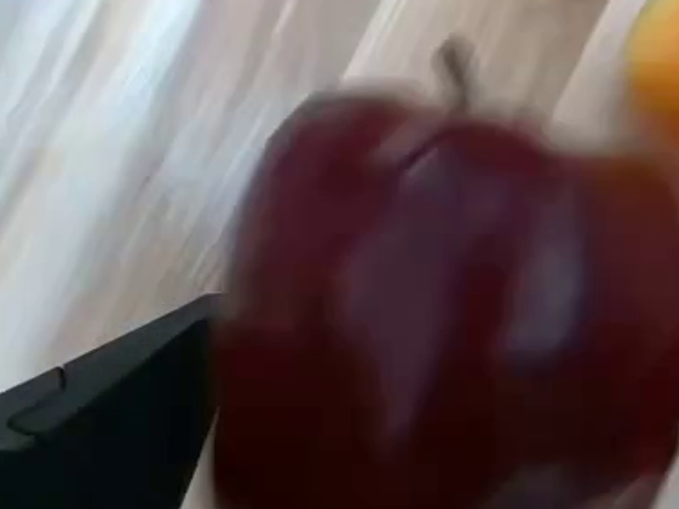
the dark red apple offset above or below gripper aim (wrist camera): 19 millimeters up.
